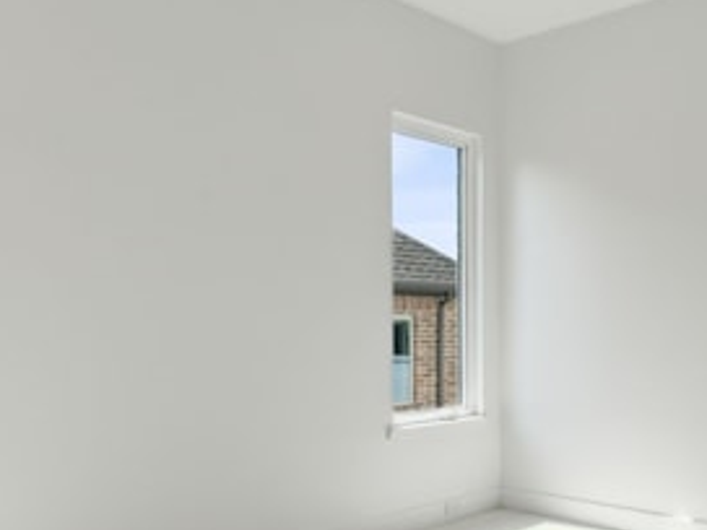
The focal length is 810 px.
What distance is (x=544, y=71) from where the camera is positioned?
480 centimetres

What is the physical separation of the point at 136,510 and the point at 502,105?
10.3ft

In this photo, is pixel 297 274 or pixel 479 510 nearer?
pixel 297 274

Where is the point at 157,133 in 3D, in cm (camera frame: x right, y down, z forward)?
(-75, -52, 353)

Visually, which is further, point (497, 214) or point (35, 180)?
point (497, 214)

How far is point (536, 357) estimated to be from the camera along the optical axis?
4721 millimetres

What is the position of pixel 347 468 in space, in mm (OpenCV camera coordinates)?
(-18, 1034, 4092)

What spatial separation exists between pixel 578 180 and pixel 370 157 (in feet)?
4.00

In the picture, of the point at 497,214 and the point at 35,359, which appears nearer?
the point at 35,359

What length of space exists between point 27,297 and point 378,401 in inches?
70.0

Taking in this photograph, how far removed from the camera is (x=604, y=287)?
172 inches

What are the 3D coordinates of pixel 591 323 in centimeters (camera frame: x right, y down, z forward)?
(136, 33, 443)

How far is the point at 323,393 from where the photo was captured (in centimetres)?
403

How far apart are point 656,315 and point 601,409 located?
63 centimetres

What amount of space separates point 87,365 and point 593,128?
9.48 feet

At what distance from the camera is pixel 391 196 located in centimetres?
438

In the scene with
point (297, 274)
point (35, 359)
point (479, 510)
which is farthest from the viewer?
point (479, 510)

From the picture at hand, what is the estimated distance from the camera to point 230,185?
3.75 m

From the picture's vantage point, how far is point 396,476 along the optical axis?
14.1 feet

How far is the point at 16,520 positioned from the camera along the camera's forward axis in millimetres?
3079

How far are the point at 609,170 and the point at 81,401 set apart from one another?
289cm

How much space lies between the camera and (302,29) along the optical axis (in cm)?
407

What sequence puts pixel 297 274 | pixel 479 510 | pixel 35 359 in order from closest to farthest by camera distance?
pixel 35 359 → pixel 297 274 → pixel 479 510
